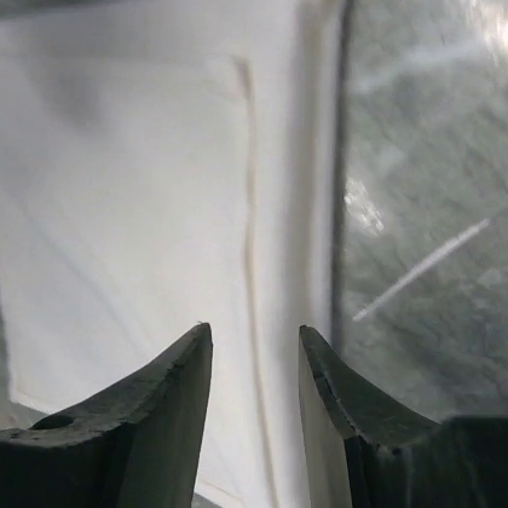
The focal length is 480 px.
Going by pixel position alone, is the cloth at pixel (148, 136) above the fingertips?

yes

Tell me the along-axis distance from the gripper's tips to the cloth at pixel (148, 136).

11.2 cm

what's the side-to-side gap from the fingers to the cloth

5.2 cm to the left

